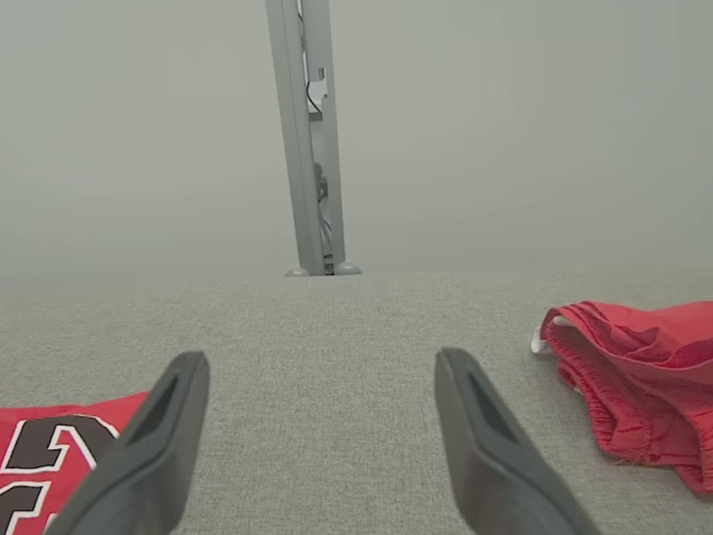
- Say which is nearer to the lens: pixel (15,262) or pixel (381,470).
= pixel (381,470)
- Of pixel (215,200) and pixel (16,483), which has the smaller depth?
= pixel (16,483)
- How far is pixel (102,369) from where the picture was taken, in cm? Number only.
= 36.4
